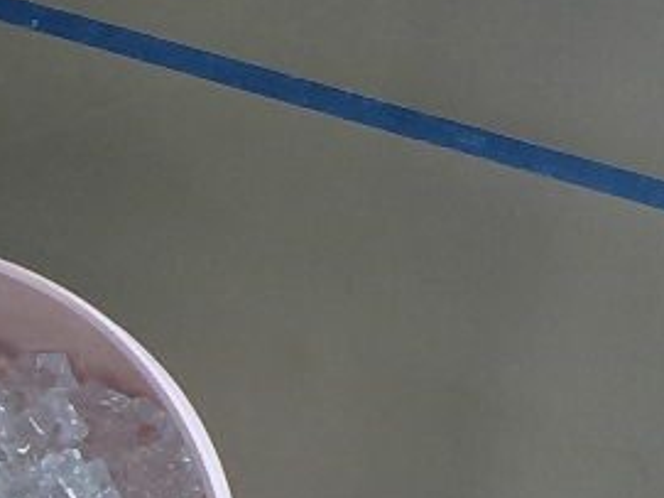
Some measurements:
Question: Taking depth into account, what's the distance between the point at (464, 371) and the point at (657, 305)? Use cm. A rough figure will do. Spell it out.
Answer: Seven centimetres.

Question: How far does the point at (160, 486) lie from the point of view of this shot? Use cm. A rough figure will do. Spell it out.
Answer: Thirty-seven centimetres.

Question: The point at (662, 104) from the point at (35, 101), distance? Use cm. A rough figure will do. Spell it out.
Answer: Twenty-three centimetres.

Question: Please tell me the depth of the point at (662, 104) as seen from the camera. Use cm. A rough figure will do. Spell it out.
Answer: Thirty-nine centimetres.

